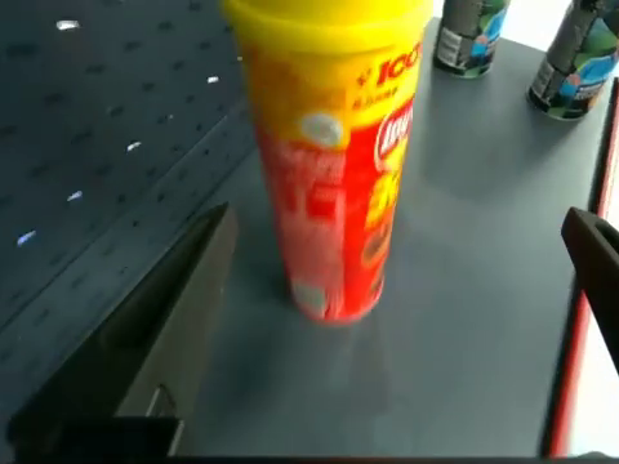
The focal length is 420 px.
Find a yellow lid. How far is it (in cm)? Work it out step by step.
Pixel: (310, 26)
Edge pixels: (234, 27), (423, 27)
Size in the image = 423 - 234 = 189 px
Physical size ≈ 5.7 cm
Distance = focal length · physical size / size in the image = 420 · 5.7 / 189 = 12.7 cm
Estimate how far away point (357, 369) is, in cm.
26.7
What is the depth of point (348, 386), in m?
0.261
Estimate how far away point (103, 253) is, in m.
0.263
